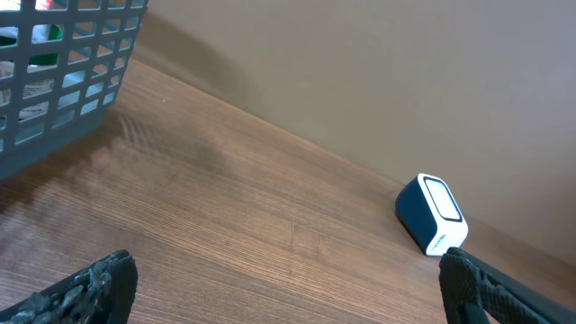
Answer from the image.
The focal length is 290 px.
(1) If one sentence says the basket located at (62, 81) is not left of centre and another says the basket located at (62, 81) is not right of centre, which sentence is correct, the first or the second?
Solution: The second
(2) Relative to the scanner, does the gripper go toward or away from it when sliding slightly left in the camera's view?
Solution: Away from
